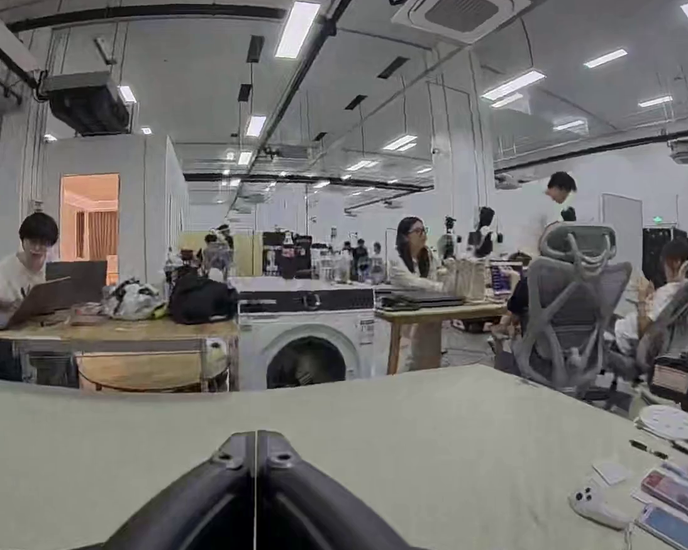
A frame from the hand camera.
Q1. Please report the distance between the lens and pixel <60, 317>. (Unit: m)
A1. 1.01

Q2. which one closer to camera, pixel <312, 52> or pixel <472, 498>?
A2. pixel <472, 498>

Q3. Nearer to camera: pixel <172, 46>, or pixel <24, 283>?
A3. pixel <24, 283>

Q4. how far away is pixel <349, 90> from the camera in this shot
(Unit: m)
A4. 8.47

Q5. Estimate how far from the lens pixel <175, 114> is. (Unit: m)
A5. 7.54

